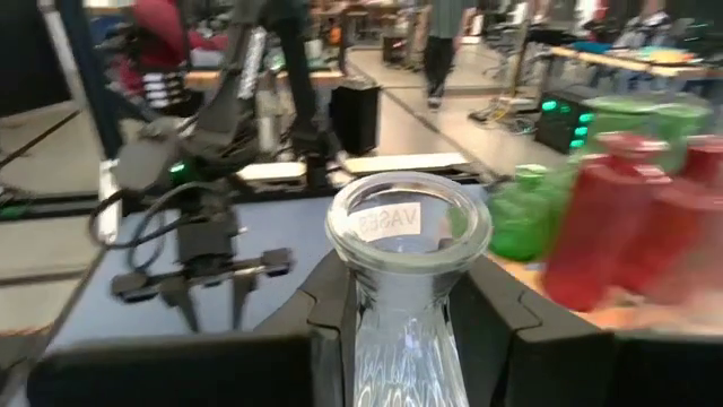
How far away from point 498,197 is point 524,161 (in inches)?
122.92

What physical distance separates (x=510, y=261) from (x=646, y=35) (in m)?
4.014

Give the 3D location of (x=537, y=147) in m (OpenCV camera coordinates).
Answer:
(1.685, -0.508, 3.472)

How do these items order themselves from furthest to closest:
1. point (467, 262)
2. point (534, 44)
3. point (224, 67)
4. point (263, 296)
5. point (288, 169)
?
point (534, 44) → point (288, 169) → point (263, 296) → point (224, 67) → point (467, 262)

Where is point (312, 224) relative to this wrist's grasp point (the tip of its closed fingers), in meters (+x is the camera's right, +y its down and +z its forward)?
(-0.099, 0.025, 0.573)

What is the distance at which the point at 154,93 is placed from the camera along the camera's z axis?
1.800 m

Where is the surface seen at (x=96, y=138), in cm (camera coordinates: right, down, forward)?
(-45.9, -10.9, 63.4)

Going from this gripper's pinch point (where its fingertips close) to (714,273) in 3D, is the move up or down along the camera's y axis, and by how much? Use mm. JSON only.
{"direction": "down", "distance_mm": 35}

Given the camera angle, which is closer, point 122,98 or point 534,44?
point 122,98

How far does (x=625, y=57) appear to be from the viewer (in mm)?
2976

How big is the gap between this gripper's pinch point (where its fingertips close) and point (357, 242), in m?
0.026

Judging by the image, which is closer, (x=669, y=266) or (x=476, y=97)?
(x=669, y=266)

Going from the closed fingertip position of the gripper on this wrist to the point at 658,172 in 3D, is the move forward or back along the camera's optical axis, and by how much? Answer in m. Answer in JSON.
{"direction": "forward", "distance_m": 0.126}

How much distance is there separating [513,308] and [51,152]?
3987mm

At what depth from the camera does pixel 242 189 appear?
74.7 centimetres

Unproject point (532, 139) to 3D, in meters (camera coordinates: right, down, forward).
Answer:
(1.730, -0.614, 3.659)

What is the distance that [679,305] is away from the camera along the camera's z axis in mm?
292

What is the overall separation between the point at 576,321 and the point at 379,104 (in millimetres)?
3190

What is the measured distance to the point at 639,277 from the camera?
0.301 m

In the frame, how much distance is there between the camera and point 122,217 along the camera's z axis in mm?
672

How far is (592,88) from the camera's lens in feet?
11.007

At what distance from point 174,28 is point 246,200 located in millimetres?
1595

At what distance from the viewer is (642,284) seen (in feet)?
0.988

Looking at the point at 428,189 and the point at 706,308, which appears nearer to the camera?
the point at 428,189

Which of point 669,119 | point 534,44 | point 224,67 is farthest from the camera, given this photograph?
point 534,44

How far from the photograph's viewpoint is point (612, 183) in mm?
236

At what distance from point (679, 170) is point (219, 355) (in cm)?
35.0
